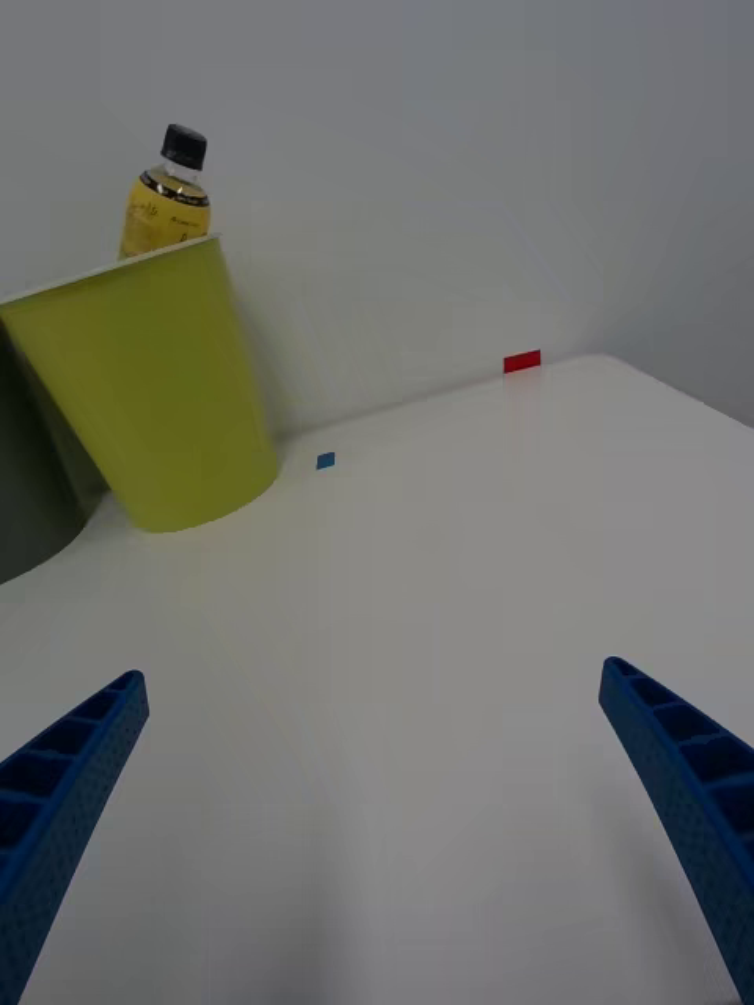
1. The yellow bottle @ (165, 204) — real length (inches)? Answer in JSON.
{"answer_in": 3.4}
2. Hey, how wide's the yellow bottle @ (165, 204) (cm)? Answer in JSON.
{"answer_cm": 5.8}
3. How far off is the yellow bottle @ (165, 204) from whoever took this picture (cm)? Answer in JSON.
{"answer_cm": 47.4}
